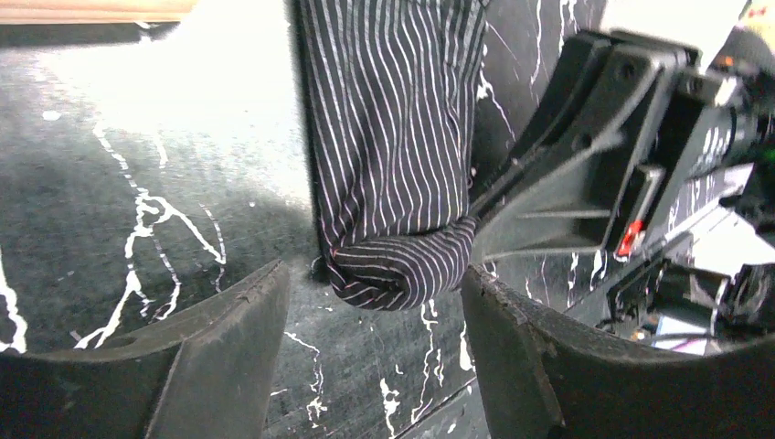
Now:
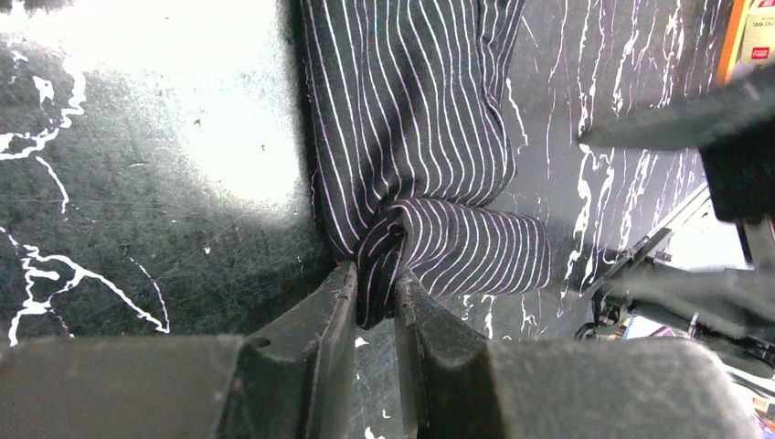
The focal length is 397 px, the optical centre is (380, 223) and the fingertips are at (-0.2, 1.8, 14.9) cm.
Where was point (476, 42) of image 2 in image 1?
[440, 65]
